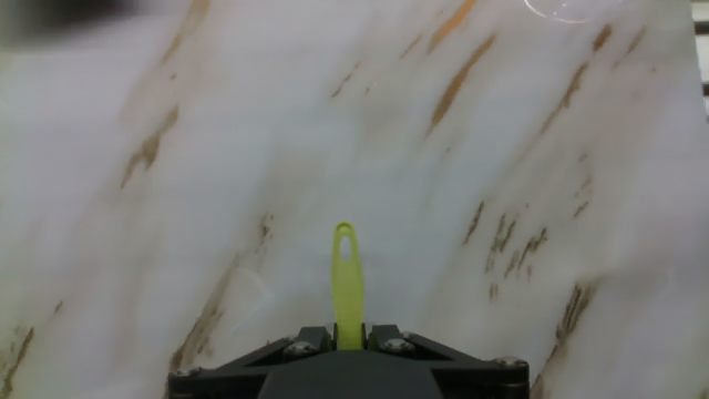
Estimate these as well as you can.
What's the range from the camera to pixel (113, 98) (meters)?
0.281m

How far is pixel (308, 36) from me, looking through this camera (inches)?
11.3in

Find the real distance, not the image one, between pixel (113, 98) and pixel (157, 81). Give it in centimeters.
2.6cm

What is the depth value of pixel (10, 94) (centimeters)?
28.1cm

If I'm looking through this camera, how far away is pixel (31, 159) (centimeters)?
27.9cm

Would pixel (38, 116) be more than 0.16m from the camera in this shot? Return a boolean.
true

